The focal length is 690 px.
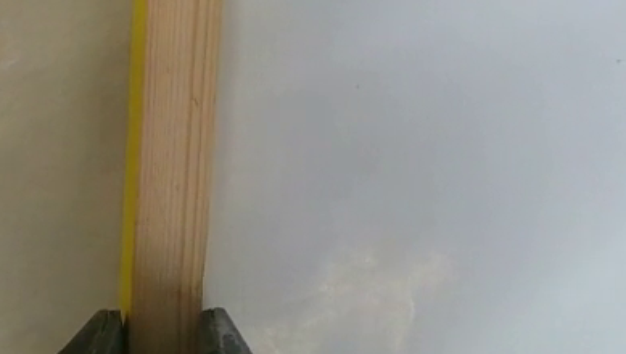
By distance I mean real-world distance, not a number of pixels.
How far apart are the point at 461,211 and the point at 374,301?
0.03 meters

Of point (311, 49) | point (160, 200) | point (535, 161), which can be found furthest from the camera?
point (535, 161)

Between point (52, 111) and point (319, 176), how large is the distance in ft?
0.20

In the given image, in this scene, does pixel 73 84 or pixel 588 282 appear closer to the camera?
pixel 73 84

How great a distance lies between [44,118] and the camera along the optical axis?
141 millimetres

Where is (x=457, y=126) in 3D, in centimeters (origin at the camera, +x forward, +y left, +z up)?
(17.6, -3.4, 1.2)

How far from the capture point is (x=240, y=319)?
0.16 meters

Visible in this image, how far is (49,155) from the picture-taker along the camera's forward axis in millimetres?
142

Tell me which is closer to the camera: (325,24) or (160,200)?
(160,200)

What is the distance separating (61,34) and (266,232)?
0.06 metres

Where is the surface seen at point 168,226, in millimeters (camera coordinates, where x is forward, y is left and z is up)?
(133, 29, -10)

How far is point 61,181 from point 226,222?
0.125ft

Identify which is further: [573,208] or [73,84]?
[573,208]

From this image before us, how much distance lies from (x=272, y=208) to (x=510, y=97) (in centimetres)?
6.6

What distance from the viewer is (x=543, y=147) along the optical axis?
0.607 feet

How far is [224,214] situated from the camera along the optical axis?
0.16m

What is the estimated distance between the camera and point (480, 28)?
0.17 metres

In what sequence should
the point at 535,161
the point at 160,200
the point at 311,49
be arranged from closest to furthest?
the point at 160,200 → the point at 311,49 → the point at 535,161

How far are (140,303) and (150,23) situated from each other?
0.05 m

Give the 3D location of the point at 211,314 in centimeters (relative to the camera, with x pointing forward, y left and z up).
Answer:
(13.2, 2.0, -2.7)

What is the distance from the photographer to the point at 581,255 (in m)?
0.19

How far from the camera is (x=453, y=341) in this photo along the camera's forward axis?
182mm

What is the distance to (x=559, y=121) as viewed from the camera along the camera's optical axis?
186mm
